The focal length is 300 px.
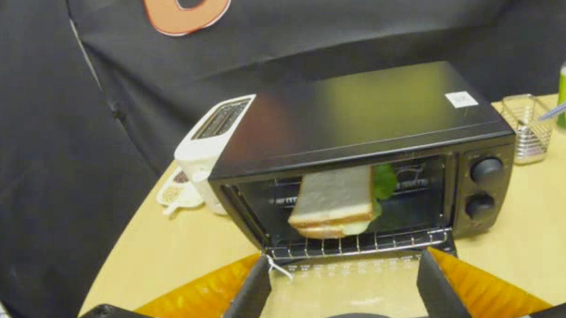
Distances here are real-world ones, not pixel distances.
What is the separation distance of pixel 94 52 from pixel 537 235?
3.897 ft

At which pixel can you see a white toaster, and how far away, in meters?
[210,142], 0.444 meters

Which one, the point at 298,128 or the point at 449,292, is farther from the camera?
the point at 298,128

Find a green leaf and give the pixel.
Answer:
[383, 181]

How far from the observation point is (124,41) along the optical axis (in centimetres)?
75.6

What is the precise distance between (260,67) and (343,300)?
61.7cm

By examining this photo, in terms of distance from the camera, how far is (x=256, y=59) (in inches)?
28.07

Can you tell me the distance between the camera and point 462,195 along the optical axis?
27.2 cm

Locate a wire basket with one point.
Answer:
[530,127]

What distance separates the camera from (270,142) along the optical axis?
1.080 ft

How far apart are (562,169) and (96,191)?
46.84 inches

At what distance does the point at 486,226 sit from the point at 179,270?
46.1 centimetres

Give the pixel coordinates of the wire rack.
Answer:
[358,244]

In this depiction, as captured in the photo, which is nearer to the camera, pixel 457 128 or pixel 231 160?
pixel 457 128

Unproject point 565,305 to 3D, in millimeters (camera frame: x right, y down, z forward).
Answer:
(88, 59, 54)

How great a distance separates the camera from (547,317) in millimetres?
53

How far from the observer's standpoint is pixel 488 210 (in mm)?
265

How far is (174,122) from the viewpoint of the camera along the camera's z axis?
876 mm

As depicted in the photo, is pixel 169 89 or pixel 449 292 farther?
pixel 169 89

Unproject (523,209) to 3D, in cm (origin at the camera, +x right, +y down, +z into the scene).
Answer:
(32.3, 8.5, 31.4)

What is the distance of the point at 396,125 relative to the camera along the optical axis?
0.926 ft
